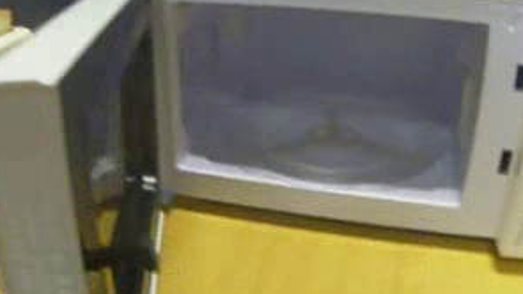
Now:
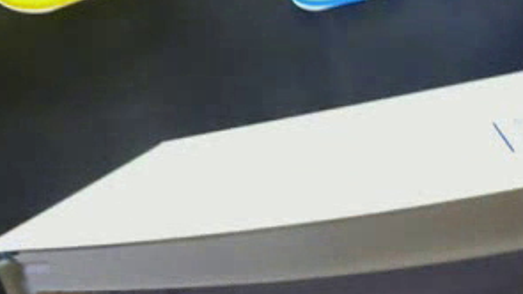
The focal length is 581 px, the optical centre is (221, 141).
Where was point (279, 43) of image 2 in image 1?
out of view
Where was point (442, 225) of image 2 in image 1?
out of view
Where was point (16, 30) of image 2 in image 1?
out of view
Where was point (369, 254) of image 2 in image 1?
out of view
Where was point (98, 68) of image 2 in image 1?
out of view
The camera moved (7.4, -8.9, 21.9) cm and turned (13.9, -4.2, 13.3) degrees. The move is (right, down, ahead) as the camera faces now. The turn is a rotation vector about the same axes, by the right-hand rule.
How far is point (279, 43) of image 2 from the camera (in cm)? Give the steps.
Same point in image 1: out of view, so can't triangulate
Depth ≈ 56.8 cm
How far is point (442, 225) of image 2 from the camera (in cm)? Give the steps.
Same point in image 1: out of view, so can't triangulate
Depth ≈ 17.2 cm
